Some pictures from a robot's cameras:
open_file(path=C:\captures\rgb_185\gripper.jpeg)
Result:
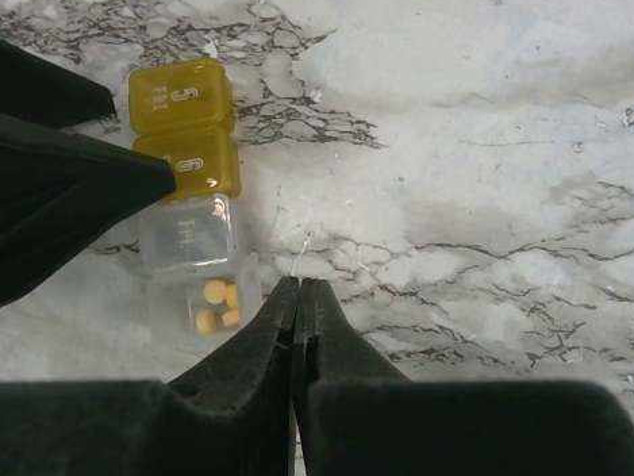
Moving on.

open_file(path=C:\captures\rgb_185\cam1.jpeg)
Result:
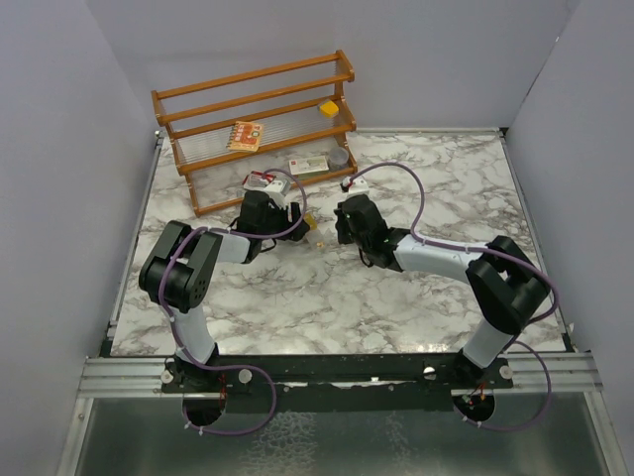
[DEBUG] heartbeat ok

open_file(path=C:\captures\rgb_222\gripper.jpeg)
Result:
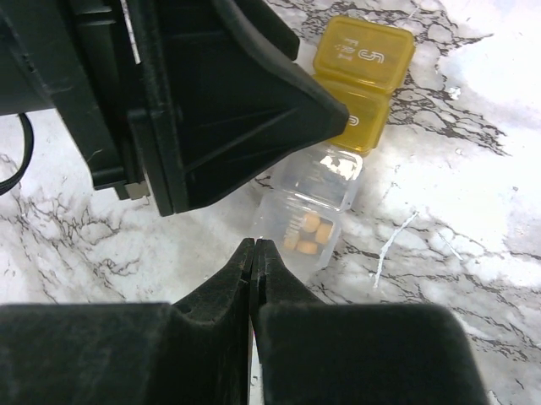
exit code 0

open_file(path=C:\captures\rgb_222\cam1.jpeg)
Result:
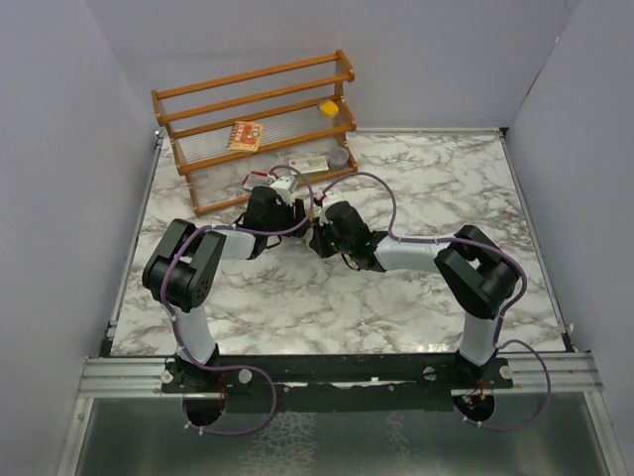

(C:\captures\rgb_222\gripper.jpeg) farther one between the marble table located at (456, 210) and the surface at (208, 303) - The marble table located at (456, 210).
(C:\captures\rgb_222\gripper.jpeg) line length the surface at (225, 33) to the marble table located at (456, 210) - 135 mm.
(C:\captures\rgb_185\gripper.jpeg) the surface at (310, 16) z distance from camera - 239 mm.
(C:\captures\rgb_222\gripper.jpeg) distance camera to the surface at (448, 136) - 161 mm.
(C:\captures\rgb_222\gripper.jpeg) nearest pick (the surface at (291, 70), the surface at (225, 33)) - The surface at (225, 33).
